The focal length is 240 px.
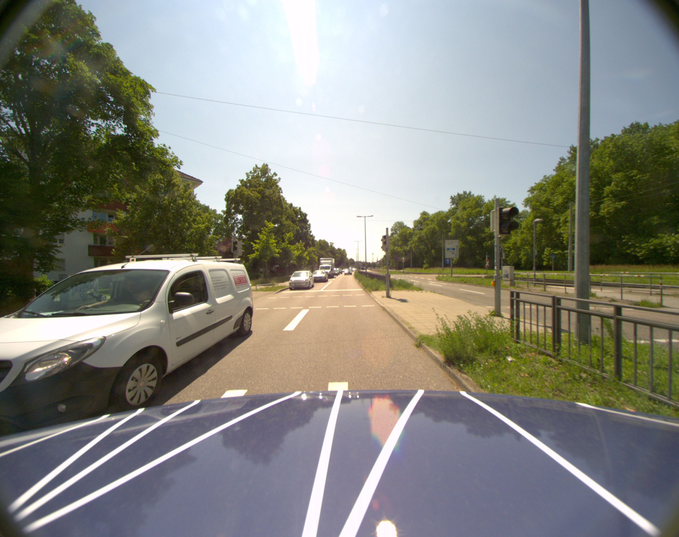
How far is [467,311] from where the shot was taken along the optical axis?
8326mm

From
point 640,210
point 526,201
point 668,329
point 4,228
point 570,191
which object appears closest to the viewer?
point 668,329

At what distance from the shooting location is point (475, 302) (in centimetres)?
1087

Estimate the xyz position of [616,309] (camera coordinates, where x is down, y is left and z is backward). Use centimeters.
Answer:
(152, -1106, -957)

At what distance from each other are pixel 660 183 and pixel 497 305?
52324 mm

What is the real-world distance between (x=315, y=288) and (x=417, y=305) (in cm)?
1246

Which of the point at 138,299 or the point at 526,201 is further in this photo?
the point at 526,201

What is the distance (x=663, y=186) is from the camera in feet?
110

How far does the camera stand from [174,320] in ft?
10.3

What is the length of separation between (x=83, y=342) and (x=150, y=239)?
74.3 feet

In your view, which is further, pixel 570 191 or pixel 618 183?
pixel 570 191

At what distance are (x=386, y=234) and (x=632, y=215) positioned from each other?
157ft

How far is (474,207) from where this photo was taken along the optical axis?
252 ft

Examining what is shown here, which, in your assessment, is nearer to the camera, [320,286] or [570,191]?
[320,286]

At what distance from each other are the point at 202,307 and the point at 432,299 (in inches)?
376

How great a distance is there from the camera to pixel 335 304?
437 inches

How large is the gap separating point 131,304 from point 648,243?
51704 millimetres

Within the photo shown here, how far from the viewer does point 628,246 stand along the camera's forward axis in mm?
34535

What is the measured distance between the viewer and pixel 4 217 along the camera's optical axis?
332 inches

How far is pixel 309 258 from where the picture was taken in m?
41.0

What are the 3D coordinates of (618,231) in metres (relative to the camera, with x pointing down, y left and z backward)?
(-6.03, -42.80, -36.73)

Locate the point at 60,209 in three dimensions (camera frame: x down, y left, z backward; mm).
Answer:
(-2907, 13257, -11284)

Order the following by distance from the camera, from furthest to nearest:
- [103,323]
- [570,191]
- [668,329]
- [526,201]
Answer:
[526,201] > [570,191] > [668,329] > [103,323]
